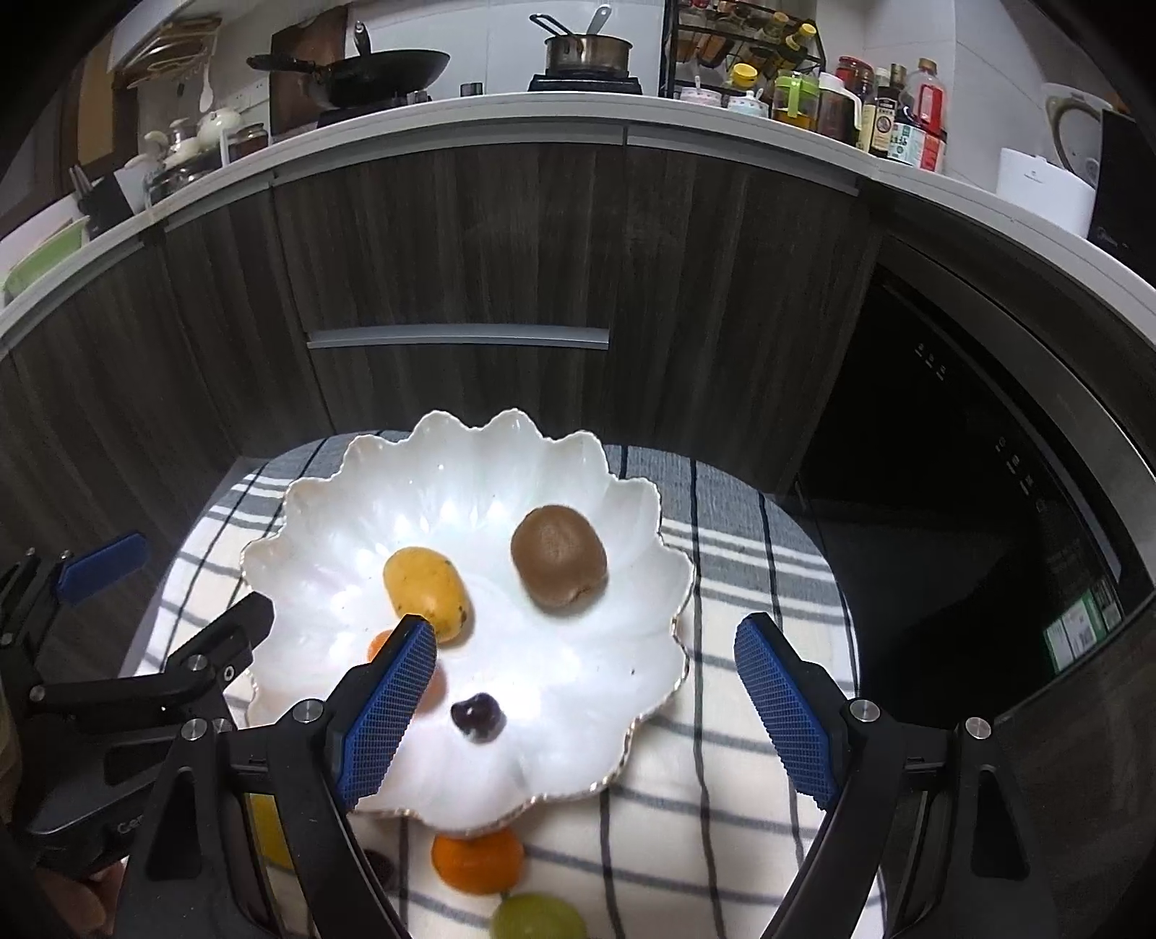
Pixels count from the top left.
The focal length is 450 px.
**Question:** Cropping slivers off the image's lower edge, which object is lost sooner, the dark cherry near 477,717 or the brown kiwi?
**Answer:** The dark cherry

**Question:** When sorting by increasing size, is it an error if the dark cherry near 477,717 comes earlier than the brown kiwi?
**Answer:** No

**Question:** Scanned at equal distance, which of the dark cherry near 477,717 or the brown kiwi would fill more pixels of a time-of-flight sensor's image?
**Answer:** The brown kiwi

